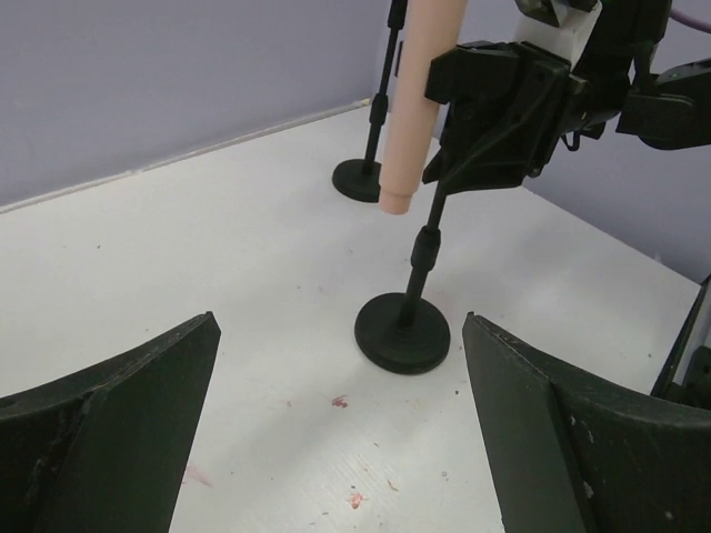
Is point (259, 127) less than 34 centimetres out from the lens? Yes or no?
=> No.
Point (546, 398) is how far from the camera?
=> From the viewpoint of this photo, point (546, 398) is 8.4 centimetres away.
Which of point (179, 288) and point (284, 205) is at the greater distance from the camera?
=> Comparing point (284, 205) and point (179, 288), the more distant object is point (284, 205).
